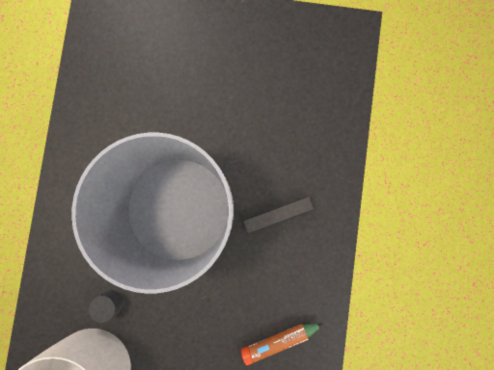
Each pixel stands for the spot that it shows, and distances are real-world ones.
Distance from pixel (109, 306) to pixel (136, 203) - 119 mm
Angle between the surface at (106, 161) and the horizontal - 89 degrees
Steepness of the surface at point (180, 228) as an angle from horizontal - 0 degrees
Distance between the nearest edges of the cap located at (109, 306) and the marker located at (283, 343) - 149 mm
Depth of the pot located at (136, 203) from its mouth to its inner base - 99 mm
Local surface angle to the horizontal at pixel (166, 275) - 87 degrees
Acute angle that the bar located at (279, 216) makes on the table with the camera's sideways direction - 20 degrees
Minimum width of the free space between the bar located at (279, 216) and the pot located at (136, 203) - 15 mm
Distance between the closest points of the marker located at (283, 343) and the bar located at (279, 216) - 120 mm
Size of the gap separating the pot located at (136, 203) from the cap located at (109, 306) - 56 mm
